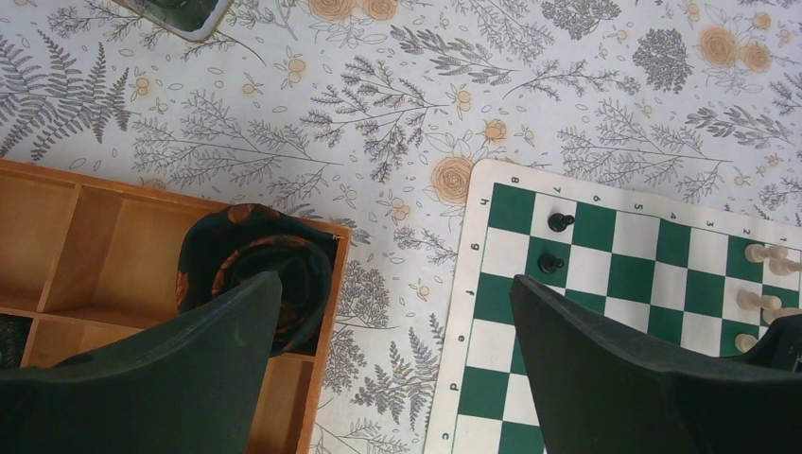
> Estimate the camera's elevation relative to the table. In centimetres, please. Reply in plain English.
It's 31.8cm up.
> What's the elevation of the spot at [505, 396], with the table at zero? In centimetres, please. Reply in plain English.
Its height is 0.0cm.
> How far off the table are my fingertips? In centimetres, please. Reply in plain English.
I'd estimate 16.9cm.
